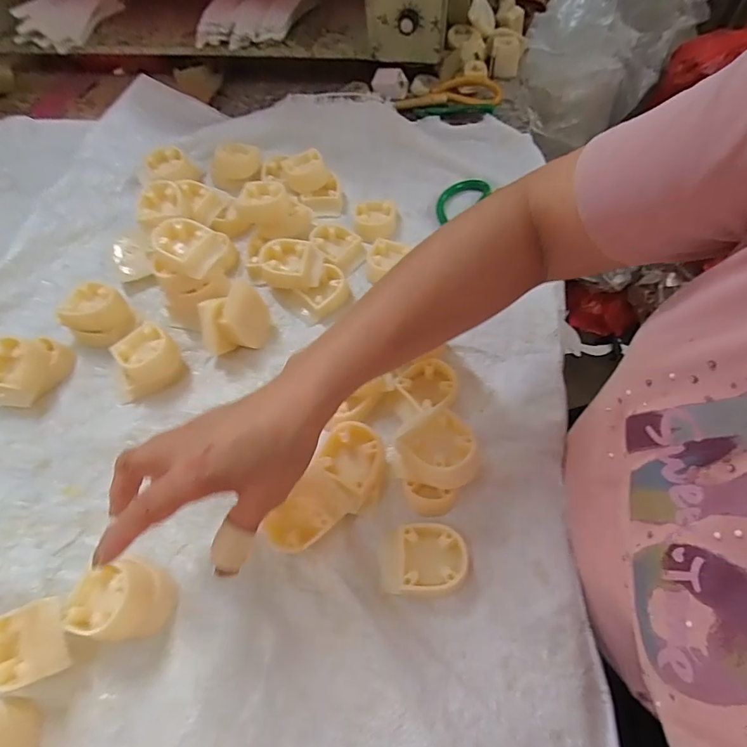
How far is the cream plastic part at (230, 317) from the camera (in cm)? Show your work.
Opposite edges: (238, 279), (249, 349)
Real size ≈ 6.5 cm
Apparent size = √((249 − 238)² + (349 − 279)²) = 71 px
Focal length ≈ 460 px
Depth = focal length × real size ÷ apparent size = 460 × 6.5 ÷ 71 = 42.1 cm
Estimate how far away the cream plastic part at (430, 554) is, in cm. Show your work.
Opposite edges: (382, 558), (469, 558)
Real size ≈ 6.3 cm
Apparent size = 469 − 382 = 87 px
Depth = focal length × real size ÷ apparent size = 460 × 6.3 ÷ 87 = 33.3 cm
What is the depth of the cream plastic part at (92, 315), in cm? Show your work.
Opposite edges: (73, 290), (120, 339)
Real size ≈ 6.6 cm
Apparent size = √((120 − 73)² + (339 − 290)²) = 68 px
Depth = focal length × real size ÷ apparent size = 460 × 6.6 ÷ 68 = 44.6 cm
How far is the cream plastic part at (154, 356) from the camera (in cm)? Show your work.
Opposite edges: (136, 327), (162, 391)
Real size ≈ 6.2 cm
Apparent size = √((162 − 136)² + (391 − 327)²) = 69 px
Depth = focal length × real size ÷ apparent size = 460 × 6.2 ÷ 69 = 41.3 cm
